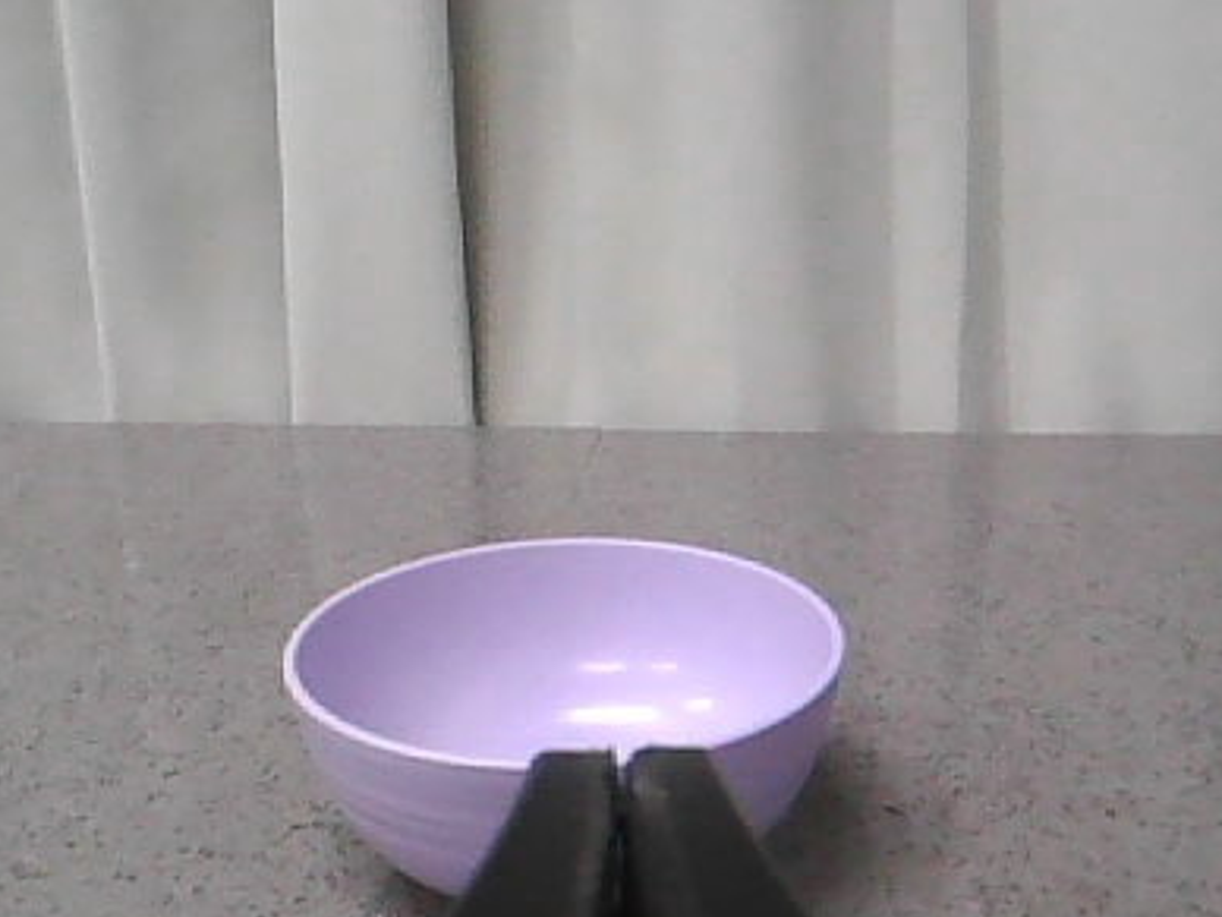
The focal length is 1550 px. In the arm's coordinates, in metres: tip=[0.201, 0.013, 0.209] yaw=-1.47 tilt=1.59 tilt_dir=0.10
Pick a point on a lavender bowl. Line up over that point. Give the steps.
Lavender bowl: at (461, 663)
Where the gripper would land: below the picture
Offset right in the picture ≈ -0.039 m
Offset up in the picture ≈ 0.273 m
Picture right, in the arm's axes = (cos(yaw), sin(yaw)) = (cos(-1.47), sin(-1.47)) = (0.101, -0.995)
Picture up, in the arm's axes = (-sin(yaw), cos(yaw)) = (0.995, 0.101)
Move = offset right × picture right + offset up × picture up = -0.039 × (0.101, -0.995) + 0.273 × (0.995, 0.101) = (0.268, 0.066) m
New position = tip + move = (0.201, 0.013) + (0.268, 0.066) = (0.469, 0.079) m
Length of the move = √(0.268² + 0.066²) = 0.276 m
Lined up to begin with (within 0.02 m)? 0.276 ≥ 0.02, so no
